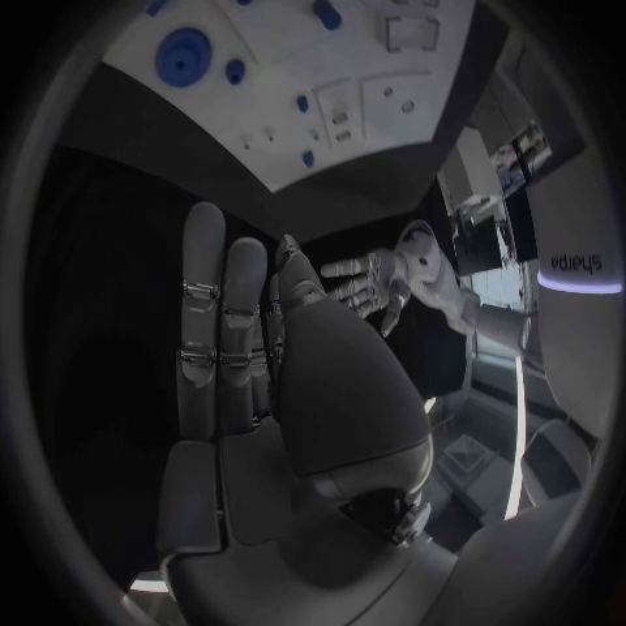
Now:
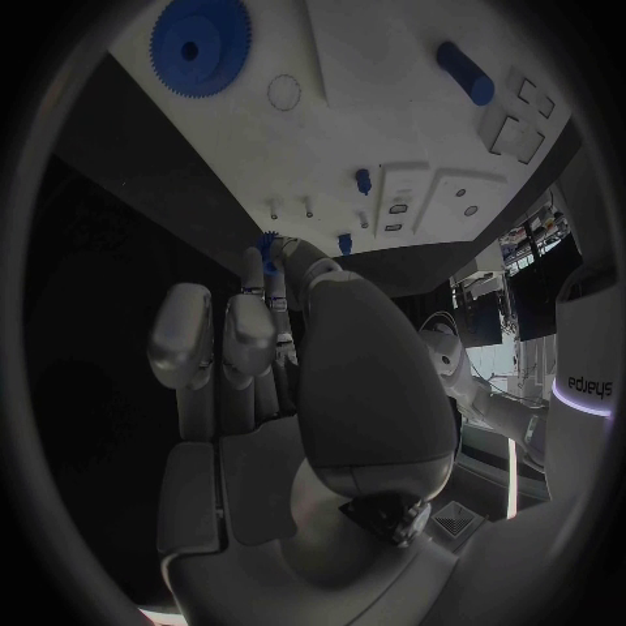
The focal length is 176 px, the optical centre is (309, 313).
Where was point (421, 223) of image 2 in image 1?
[367, 128]
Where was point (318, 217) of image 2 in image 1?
[278, 140]
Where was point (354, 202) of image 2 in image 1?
[304, 123]
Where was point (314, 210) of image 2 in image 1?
[274, 135]
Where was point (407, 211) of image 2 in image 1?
[349, 119]
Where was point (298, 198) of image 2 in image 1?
[261, 130]
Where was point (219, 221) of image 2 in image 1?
[210, 163]
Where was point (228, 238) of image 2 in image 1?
[218, 176]
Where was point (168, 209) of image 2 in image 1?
[172, 163]
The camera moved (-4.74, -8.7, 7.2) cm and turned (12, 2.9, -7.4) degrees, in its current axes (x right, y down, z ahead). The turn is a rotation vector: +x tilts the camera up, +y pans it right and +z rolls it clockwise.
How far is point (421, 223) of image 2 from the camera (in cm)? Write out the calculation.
In image 1: (367, 128)
Lens distortion: too large to triangulate
Depth: about 21.3 cm
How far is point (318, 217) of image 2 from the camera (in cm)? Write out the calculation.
In image 1: (278, 140)
Lens distortion: too large to triangulate
Depth: about 21.7 cm
